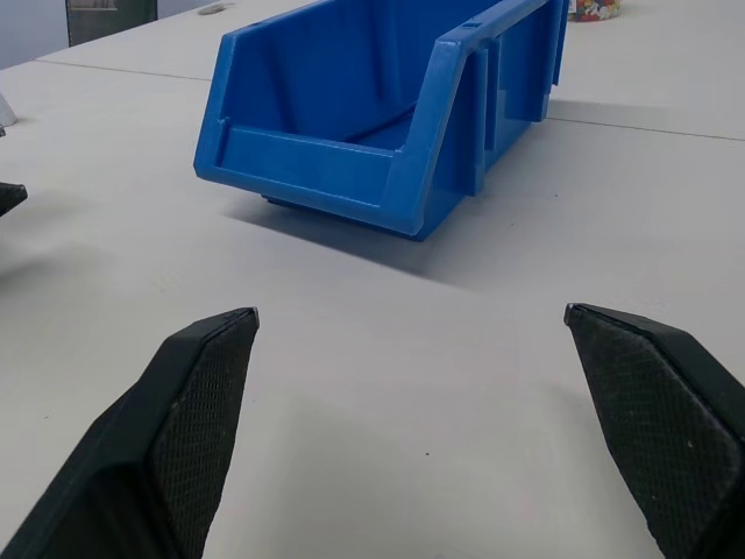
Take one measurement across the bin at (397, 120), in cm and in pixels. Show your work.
Physical size ≈ 17.7 cm
Endpoints: (203, 120), (541, 120)
Apparent size = 541 − 203 = 338 px
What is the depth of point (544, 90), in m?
0.241
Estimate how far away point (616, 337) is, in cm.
8.3
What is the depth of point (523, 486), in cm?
11.6
